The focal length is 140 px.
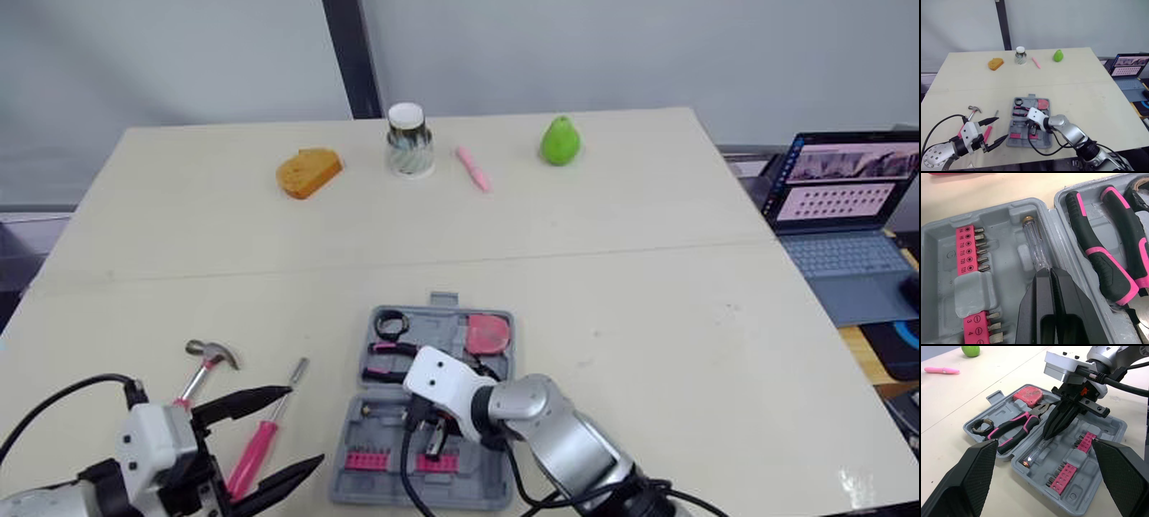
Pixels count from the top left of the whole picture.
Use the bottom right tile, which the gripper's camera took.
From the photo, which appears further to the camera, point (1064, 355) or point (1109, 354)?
point (1109, 354)

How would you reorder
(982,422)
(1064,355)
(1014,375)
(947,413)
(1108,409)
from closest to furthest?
(1064,355), (1108,409), (982,422), (947,413), (1014,375)

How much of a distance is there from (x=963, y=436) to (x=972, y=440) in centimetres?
2.7

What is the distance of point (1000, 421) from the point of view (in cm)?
29.2

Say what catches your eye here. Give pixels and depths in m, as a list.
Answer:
- pliers (1015, 425): 0.274 m
- red tape measure (1027, 396): 0.331 m
- tape roll (981, 425): 0.286 m
- tool case (1115, 428): 0.259 m

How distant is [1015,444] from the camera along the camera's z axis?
0.243 metres

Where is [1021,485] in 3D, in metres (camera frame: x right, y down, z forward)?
(-0.019, 0.081, 0.211)

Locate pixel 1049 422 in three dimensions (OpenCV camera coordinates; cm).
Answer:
(2.6, -1.5, 23.6)

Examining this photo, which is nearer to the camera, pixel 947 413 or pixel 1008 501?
pixel 1008 501

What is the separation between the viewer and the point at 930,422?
329 millimetres

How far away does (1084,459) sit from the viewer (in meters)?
0.213

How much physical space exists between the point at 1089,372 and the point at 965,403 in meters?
0.330

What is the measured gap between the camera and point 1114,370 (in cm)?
20.2

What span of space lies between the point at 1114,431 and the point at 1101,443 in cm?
19.4

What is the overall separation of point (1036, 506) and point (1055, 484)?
0.128 feet

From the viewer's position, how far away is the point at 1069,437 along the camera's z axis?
248 mm

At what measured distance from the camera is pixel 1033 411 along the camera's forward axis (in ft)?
0.970

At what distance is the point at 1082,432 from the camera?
0.253m
